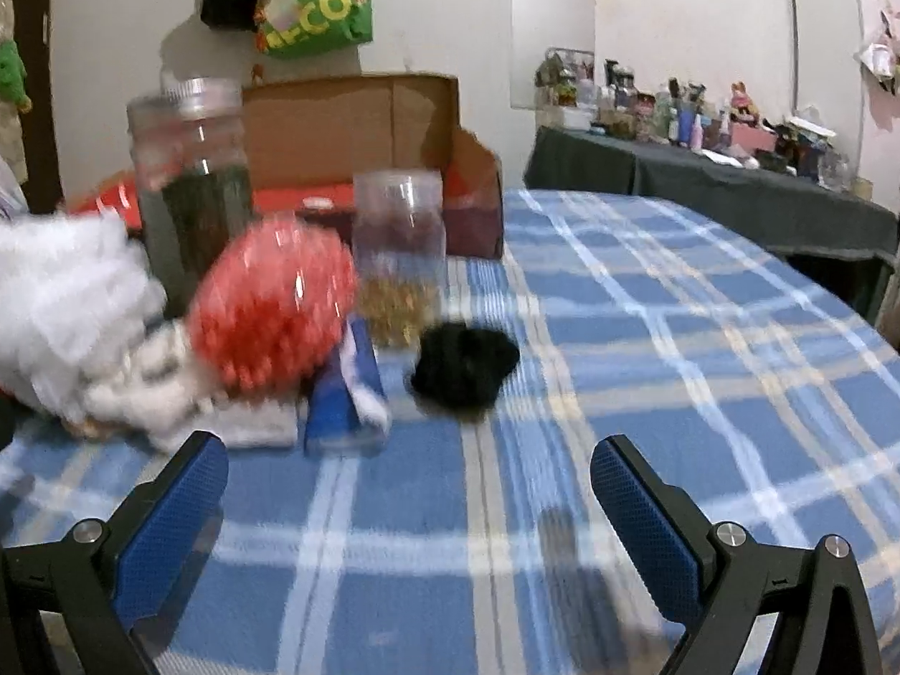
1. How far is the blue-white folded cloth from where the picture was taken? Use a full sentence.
Looking through the camera, the blue-white folded cloth is about 15.4 cm away.
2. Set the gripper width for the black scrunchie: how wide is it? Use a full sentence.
The span of the black scrunchie from edge to edge is 3.6 cm.
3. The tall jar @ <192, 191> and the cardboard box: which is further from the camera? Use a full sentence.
Between the tall jar @ <192, 191> and the cardboard box, the greater distance from the camera belongs to the cardboard box.
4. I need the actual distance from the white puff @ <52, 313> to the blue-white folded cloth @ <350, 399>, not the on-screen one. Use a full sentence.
The 3D distance between the white puff and the blue-white folded cloth comes to 11.6 cm.
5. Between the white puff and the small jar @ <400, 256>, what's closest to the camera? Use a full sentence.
The white puff and the small jar @ <400, 256> differ in depth, and the closer of them is the white puff.
